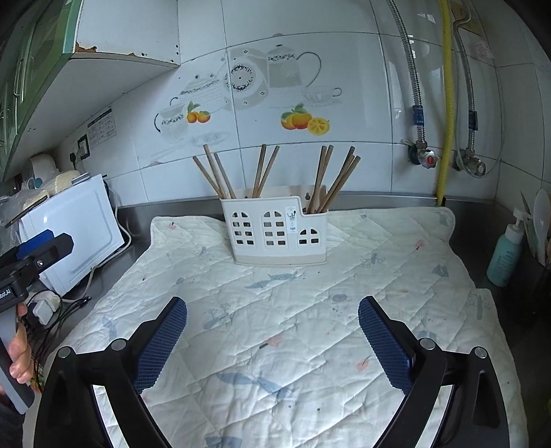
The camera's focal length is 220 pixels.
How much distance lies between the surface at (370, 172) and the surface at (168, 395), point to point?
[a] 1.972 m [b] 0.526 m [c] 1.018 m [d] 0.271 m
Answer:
[b]
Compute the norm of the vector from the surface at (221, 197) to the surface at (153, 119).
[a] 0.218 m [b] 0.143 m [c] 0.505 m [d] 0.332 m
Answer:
[d]
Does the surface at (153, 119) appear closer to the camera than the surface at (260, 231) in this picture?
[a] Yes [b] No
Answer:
[b]
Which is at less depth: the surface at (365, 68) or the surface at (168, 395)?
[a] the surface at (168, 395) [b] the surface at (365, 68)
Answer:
[a]
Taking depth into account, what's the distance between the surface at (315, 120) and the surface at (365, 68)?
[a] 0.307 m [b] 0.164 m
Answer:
[b]
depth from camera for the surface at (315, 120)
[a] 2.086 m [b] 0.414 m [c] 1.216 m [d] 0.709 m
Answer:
[b]
